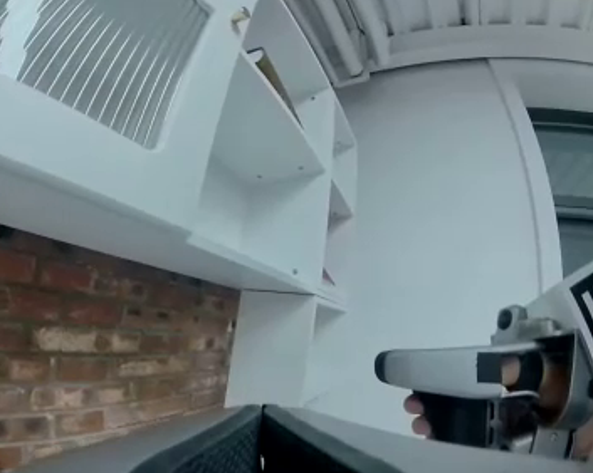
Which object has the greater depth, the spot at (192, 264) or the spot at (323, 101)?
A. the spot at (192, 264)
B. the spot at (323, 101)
B
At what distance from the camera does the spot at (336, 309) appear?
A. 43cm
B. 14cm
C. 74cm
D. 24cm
C
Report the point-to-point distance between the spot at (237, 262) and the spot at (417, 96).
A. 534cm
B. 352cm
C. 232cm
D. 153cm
D
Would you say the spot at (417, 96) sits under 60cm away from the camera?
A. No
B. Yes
A
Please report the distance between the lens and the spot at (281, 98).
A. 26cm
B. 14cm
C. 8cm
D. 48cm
D
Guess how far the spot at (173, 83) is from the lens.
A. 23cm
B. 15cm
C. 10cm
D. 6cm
A
